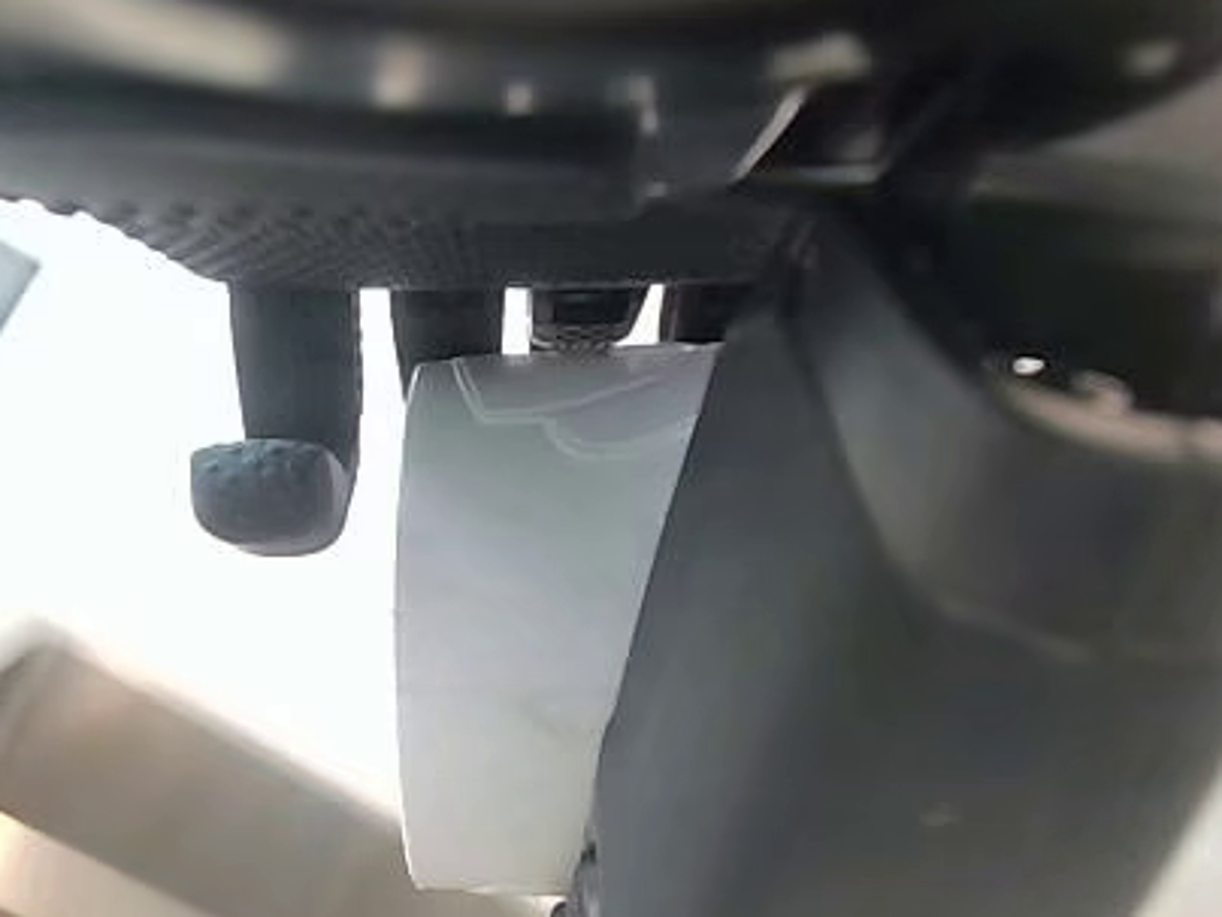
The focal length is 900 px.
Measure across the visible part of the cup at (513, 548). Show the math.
Real span ≈ 6.6 cm
Endpoints: (422, 884), (567, 353)
Apparent span = sqrt((567 - 422)^2 + (884 - 353)^2) = 550 px
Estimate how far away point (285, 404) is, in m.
0.118
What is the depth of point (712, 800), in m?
0.068
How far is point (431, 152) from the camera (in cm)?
5.2
